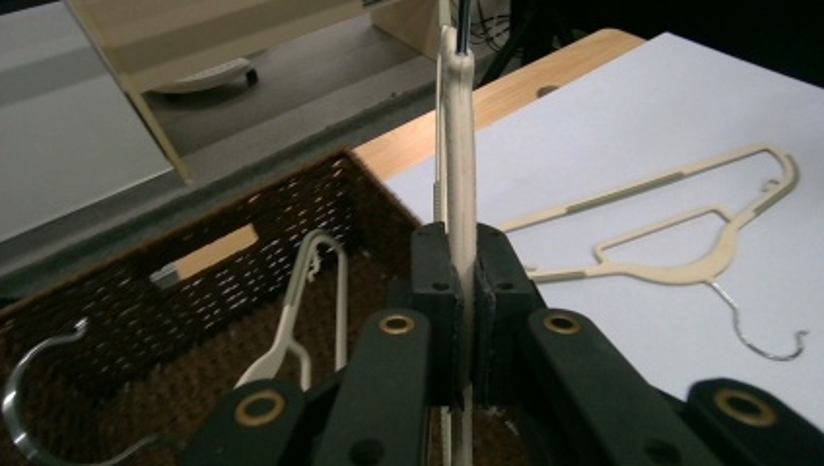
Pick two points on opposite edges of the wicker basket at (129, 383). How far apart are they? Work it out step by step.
True span: about 26.4 cm
Edges: (26, 405), (415, 223)
Apparent span = sqrt((415 - 26)^2 + (405 - 223)^2) = 429 px
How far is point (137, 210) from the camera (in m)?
1.32
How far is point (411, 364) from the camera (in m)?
0.06
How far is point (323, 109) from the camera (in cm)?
165.4
